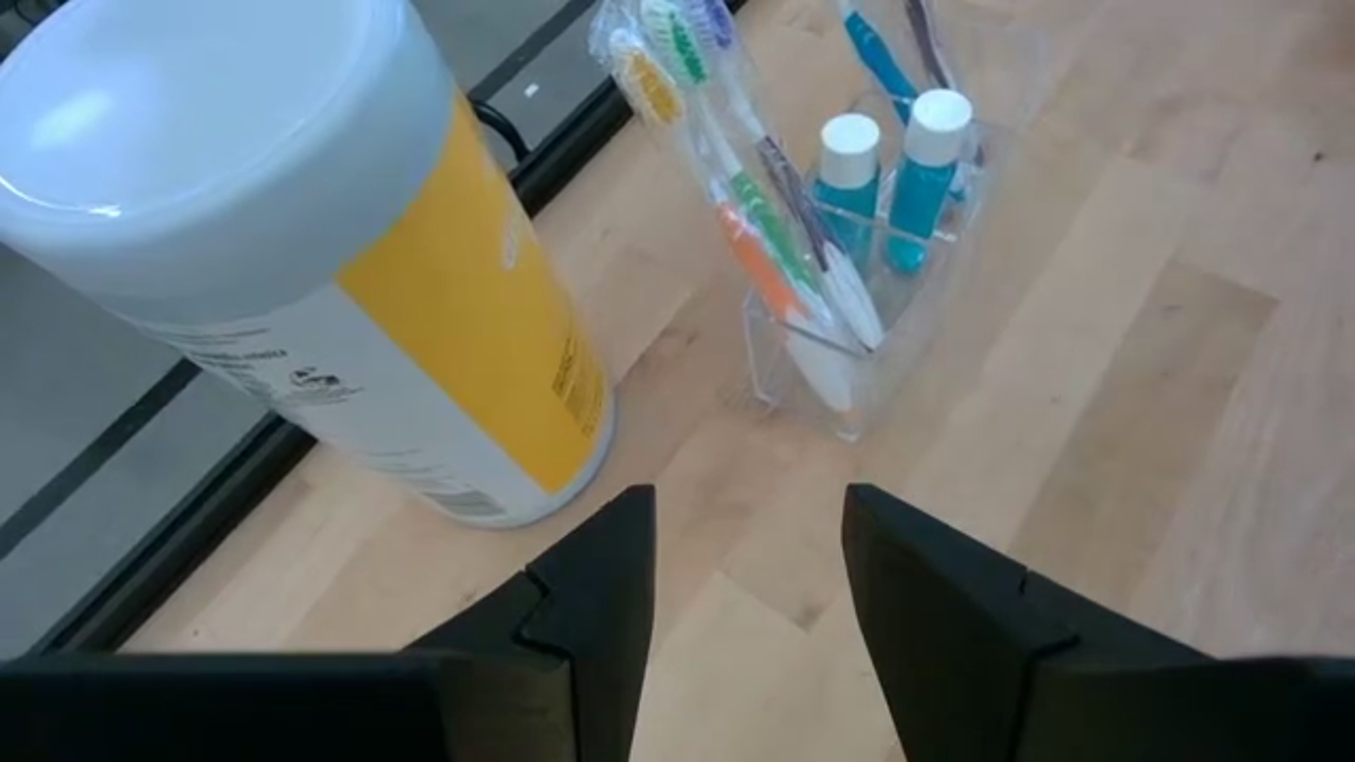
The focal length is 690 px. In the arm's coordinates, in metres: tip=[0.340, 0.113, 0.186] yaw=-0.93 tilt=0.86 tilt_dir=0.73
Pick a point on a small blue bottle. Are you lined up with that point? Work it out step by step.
Small blue bottle: pixel (943, 109)
Spot straight below the gripper: (761, 666)
Offset right in the picture ~ 0.082 m
Offset up in the picture ~ 0.187 m
Picture right, in the arm's axes = (cos(yaw), sin(yaw)) = (cos(-0.93), sin(-0.93)) = (0.598, -0.802)
Picture up, in the arm's axes = (-sin(yaw), cos(yaw)) = (0.802, 0.598)
Move = offset right * picture right + offset up * picture up = 0.082 * (0.598, -0.802) + 0.187 * (0.802, 0.598) = (0.199, 0.046) m
Goal = tip + move = (0.340, 0.113) + (0.199, 0.046) = (0.539, 0.159) m
Length of the move = sqrt(0.199**2 + 0.046**2) = 0.204 m
Lined up (within 0.02 m)? 0.204 >= 0.02, so no
